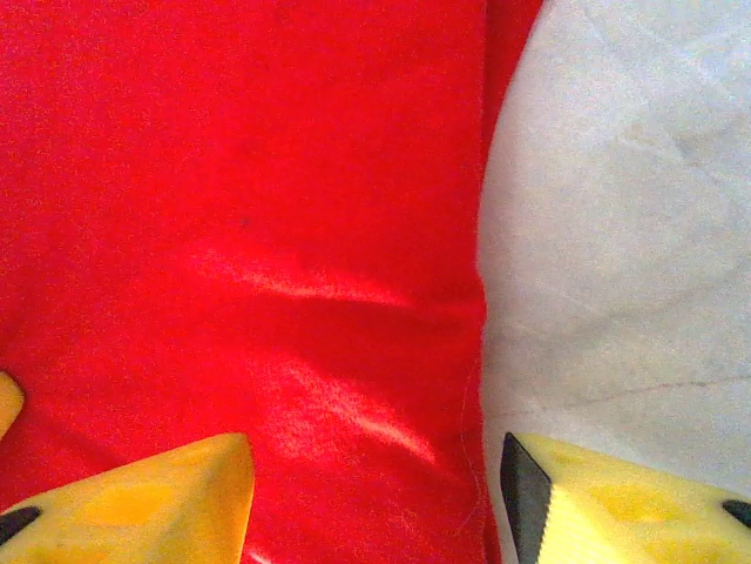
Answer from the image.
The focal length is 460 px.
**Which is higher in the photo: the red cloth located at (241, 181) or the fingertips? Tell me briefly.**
In the photo, the red cloth located at (241, 181) appears higher than the fingertips.

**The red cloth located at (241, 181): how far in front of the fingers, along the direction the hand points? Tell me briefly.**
Roughly 2.0 inches ahead of the tips.

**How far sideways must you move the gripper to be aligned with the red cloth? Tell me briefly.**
Maybe 1.4 inches to the left.

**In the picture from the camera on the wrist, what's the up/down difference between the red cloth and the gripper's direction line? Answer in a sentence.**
That's 1.7 inches up, gripper frame.

